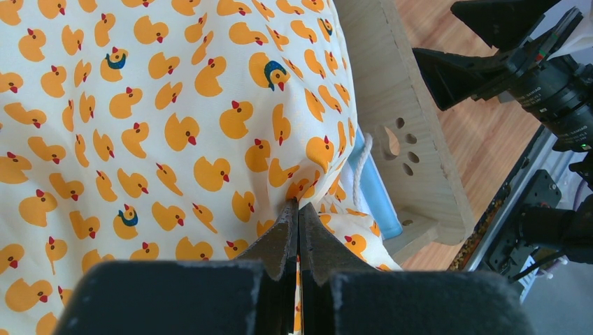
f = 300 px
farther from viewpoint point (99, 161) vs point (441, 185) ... point (441, 185)
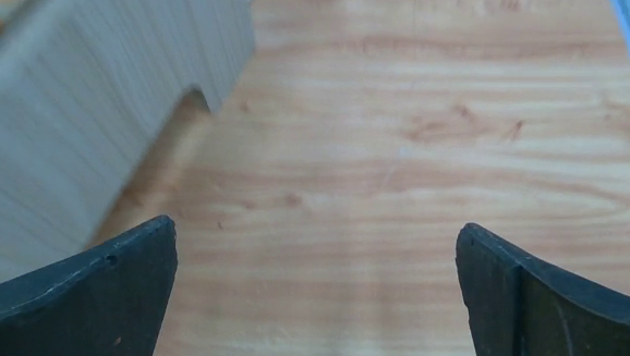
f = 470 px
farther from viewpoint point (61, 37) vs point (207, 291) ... point (207, 291)
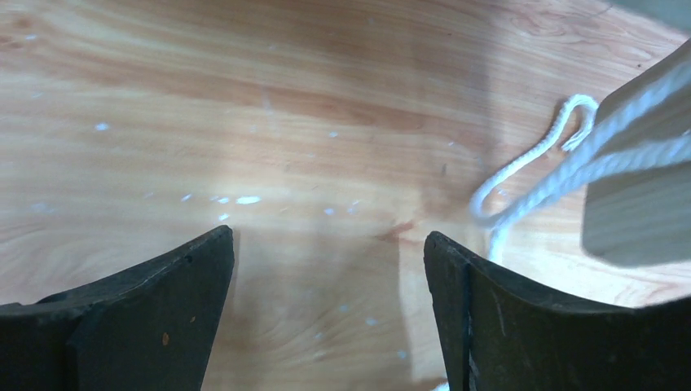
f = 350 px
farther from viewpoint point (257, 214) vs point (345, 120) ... point (345, 120)
